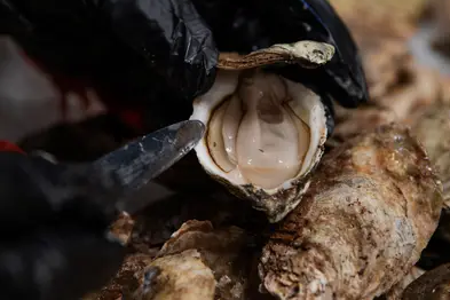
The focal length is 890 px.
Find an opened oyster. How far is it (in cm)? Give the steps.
Location: (265, 126)
Endpoints: (255, 206), (274, 46)
Apparent size = sqrt((274 - 255)**2 + (206 - 46)**2) = 161 px
Real size ~ 6.8 cm
Distance = focal length * real size / apparent size = 890 * 6.8 / 161 = 37.6 cm
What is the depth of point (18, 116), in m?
0.524
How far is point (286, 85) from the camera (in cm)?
39.0
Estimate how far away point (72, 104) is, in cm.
53.2
